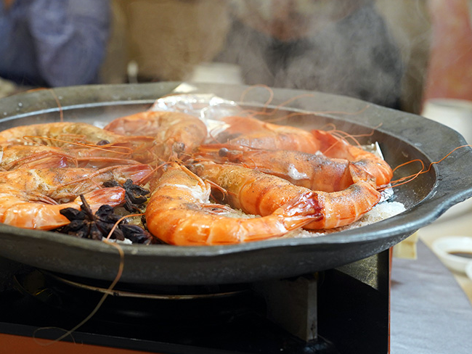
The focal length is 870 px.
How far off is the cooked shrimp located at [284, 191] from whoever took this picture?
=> The distance between the lens and the cooked shrimp located at [284, 191] is 60.2 cm.
